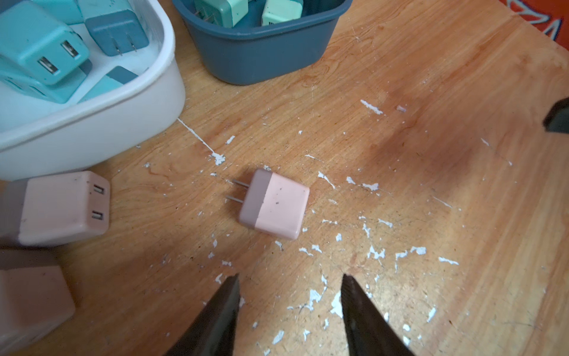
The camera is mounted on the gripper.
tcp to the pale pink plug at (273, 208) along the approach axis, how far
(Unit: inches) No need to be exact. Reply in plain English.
Estimated 2 in.

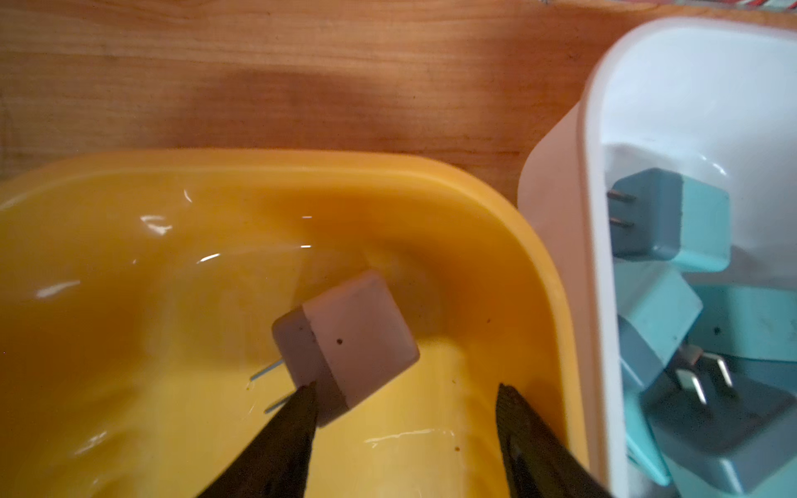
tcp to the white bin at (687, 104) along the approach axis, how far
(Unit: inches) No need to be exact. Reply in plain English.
Estimated 3 in.

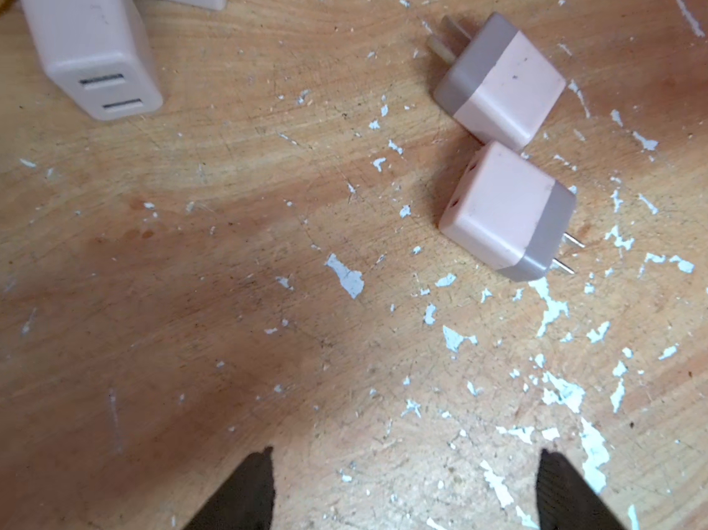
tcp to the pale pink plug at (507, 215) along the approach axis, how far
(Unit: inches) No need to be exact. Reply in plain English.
Estimated 4 in.

